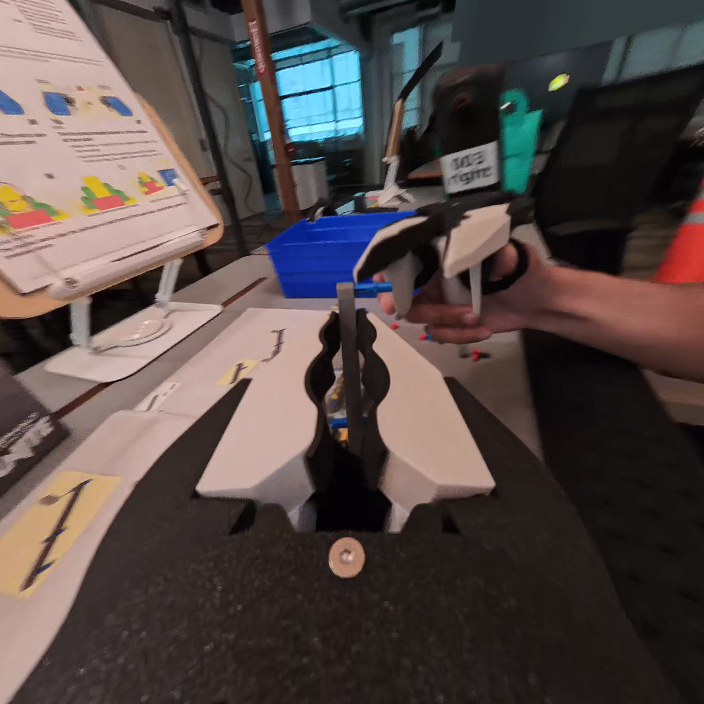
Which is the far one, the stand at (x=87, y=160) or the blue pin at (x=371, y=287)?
the stand
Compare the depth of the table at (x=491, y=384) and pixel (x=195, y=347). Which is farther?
pixel (x=195, y=347)
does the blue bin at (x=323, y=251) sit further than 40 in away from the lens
no
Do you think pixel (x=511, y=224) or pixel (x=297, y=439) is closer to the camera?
pixel (x=297, y=439)
